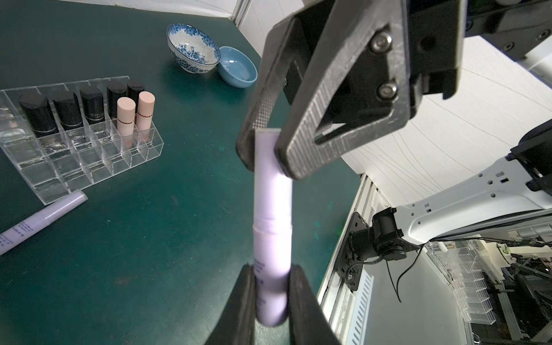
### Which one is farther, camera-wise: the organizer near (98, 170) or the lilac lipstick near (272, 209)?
organizer

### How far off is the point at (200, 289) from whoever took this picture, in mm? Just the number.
278

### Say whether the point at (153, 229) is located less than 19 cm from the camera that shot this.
No.

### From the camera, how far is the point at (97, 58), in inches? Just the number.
13.4

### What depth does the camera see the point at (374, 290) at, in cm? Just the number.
47.7

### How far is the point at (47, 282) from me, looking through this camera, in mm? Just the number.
204

